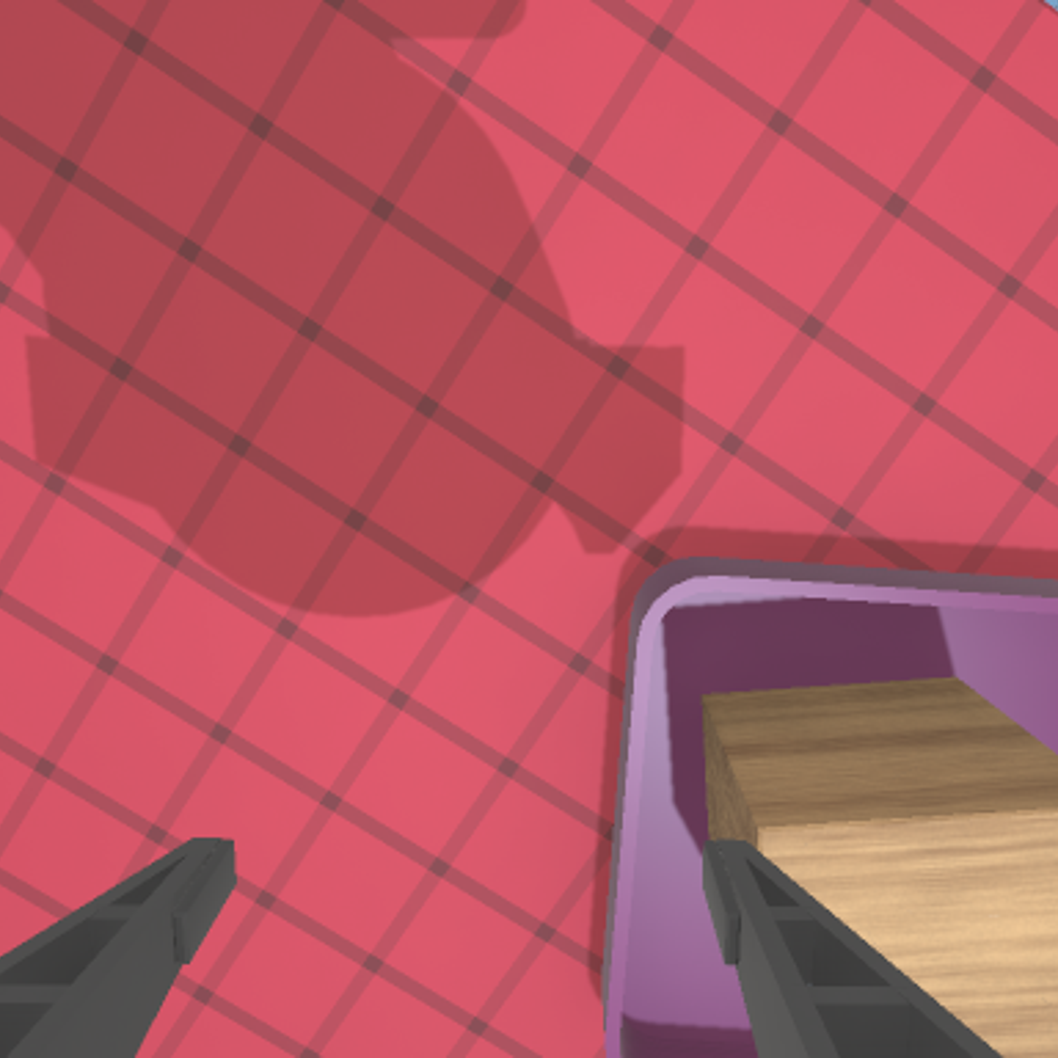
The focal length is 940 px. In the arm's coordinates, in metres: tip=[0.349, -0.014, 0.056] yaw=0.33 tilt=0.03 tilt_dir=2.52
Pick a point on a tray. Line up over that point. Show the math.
Tray: at (792, 643)
Going straight down, the gripper lands at: (510, 661)
Gap right in the picture ~ 0.061 m
Gap up in the picture ~ 0.006 m
Picture right, in the arm's axes = (cos(yaw), sin(yaw)) = (cos(0.33), sin(0.33)) = (0.946, 0.324)
Picture up, in the arm's axes = (-sin(yaw), cos(yaw)) = (-0.324, 0.946)
Move = gap right * picture right + gap up * picture up = 0.061 * (0.946, 0.324) + 0.006 * (-0.324, 0.946) = (0.056, 0.025) m
New position = tip + move = (0.349, -0.014) + (0.056, 0.025) = (0.405, 0.011) m
Distance to move = sqrt(0.056**2 + 0.025**2) = 0.061 m
Lined up to begin with (within 0.02 m)? 0.061 >= 0.02, so no
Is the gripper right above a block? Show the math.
Block: at (935, 847)
Going straight down, the gripper lands at: (510, 661)
Gap right in the picture ~ 0.069 m
Gap up in the picture ~ -0.009 m
Picture right, in the arm's axes = (cos(yaw), sin(yaw)) = (cos(0.33), sin(0.33)) = (0.946, 0.324)
Picture up, in the arm's axes = (-sin(yaw), cos(yaw)) = (-0.324, 0.946)
Move = gap right * picture right + gap up * picture up = 0.069 * (0.946, 0.324) + (-0.009) * (-0.324, 0.946) = (0.068, 0.014) m
New position = tip + move = (0.349, -0.014) + (0.068, 0.014) = (0.417, 0.000) m
Distance to move = sqrt(0.068**2 + 0.014**2) = 0.069 m
Lined up (within 0.02 m)? 0.069 >= 0.02, so no
